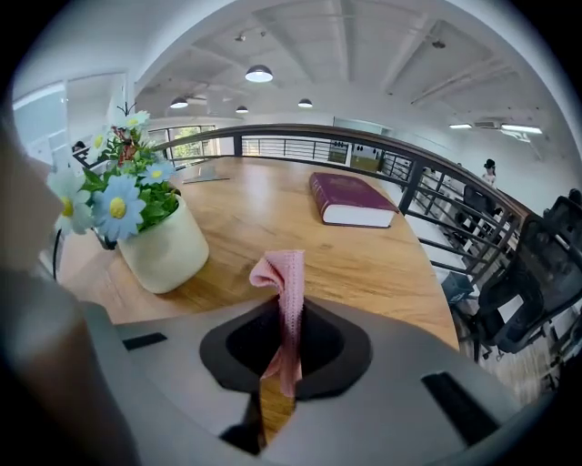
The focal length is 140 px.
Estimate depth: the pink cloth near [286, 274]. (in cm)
About 8.9 centimetres

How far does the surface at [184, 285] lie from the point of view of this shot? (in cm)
About 13.4 centimetres

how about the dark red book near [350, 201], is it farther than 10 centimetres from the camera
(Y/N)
Y

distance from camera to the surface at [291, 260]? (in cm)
About 9.2 centimetres

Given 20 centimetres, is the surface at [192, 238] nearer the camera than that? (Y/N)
Y

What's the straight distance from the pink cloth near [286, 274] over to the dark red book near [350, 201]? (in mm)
About 208 millimetres

